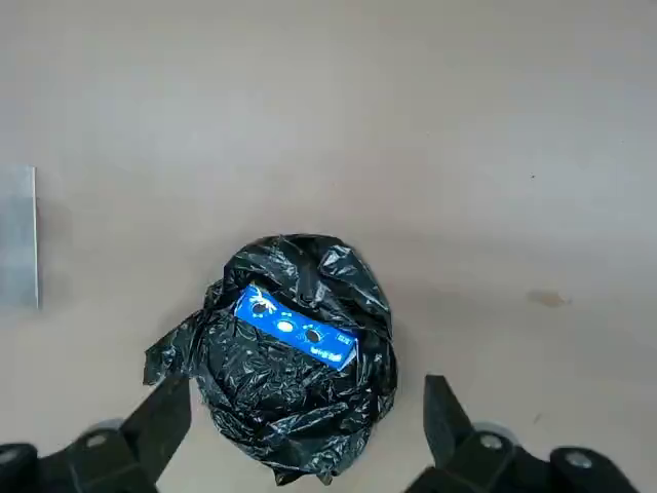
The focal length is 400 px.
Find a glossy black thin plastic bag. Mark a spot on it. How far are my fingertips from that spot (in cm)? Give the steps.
Where the fingertips would meet: pixel (309, 381), depth ≈ 15.6 cm
Glossy black thin plastic bag: pixel (300, 415), depth ≈ 64.2 cm
Ahead = object depth - fingertip depth = 64.2 - 15.6 = 48.6 cm
Right of the fingertips ≈ -4.0 cm
Down from the fingertips ≈ 21.3 cm
Total distance = √(ahead² + right² + down²) = √(48.6² + (-4.0)² + 21.3²) = 53.2 cm
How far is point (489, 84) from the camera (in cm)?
57.2
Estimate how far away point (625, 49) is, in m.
0.56
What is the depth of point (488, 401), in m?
0.66
